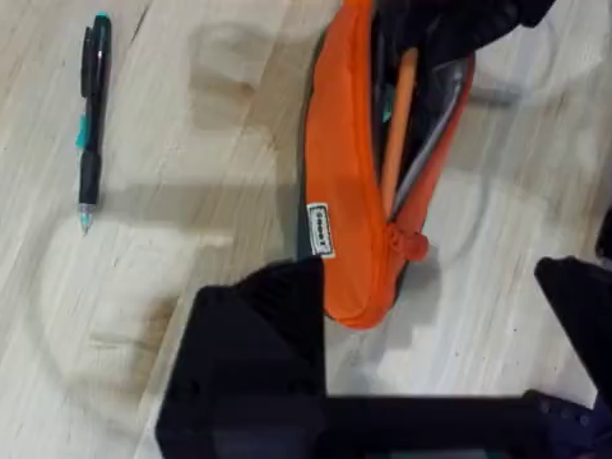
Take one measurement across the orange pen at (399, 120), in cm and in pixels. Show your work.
Actual span ~ 9.9 cm
Opposite edges: (384, 211), (411, 49)
Apparent span = sqrt((411 - 384)**2 + (211 - 49)**2) = 164 px
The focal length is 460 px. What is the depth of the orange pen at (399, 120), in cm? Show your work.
Distance from the camera = focal length * actual span / apparent span = 460 * 9.9 / 164 = 27.8 cm
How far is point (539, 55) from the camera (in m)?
0.400
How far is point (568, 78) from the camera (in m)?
0.406
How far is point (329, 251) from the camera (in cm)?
30.5
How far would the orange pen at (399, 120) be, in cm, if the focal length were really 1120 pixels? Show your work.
Distance from the camera = focal length * actual span / apparent span = 1120 * 9.9 / 164 = 67.6 cm
